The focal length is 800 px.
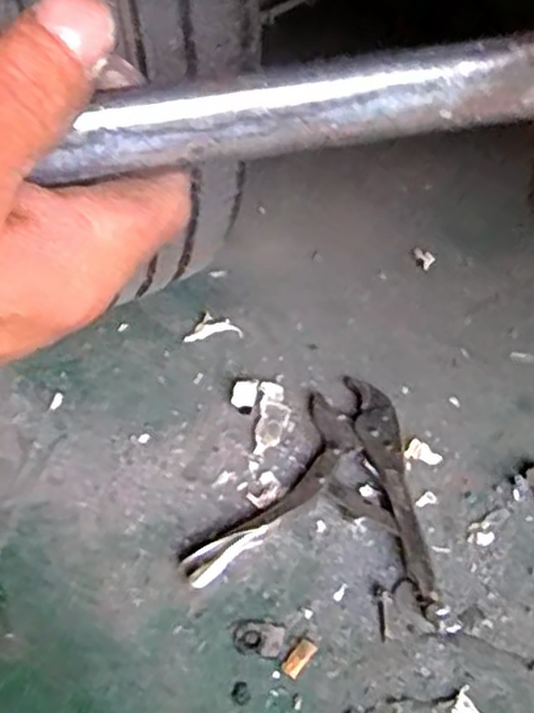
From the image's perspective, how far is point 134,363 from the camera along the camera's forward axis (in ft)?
2.344

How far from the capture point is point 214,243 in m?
0.592

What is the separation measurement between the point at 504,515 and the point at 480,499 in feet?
0.066

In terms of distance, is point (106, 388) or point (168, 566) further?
point (106, 388)

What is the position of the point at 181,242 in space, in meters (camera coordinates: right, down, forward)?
(-0.061, -0.081, 0.568)

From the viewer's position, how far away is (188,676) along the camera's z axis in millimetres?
511

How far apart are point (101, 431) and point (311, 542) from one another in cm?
20.2

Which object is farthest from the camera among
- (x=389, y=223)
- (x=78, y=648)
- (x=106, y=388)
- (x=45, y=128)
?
(x=389, y=223)

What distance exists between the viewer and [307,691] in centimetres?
50.1

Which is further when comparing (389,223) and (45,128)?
(389,223)

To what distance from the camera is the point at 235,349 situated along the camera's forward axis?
28.19 inches

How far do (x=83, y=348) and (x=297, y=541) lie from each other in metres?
0.281

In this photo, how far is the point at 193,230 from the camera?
55.4 centimetres

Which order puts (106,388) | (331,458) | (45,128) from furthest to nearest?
(106,388), (331,458), (45,128)

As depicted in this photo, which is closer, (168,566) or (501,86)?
(501,86)

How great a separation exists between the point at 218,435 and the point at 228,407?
1.20 inches

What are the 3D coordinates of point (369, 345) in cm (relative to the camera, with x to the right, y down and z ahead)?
(9.2, -0.9, 72.4)

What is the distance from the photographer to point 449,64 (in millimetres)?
230

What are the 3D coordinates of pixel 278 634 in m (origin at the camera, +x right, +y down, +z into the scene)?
(0.008, 0.186, 0.524)

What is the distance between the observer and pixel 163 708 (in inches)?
19.60

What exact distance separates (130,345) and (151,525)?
0.199 m

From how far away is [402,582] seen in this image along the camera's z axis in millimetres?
545

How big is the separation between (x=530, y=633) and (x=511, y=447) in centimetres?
15.6
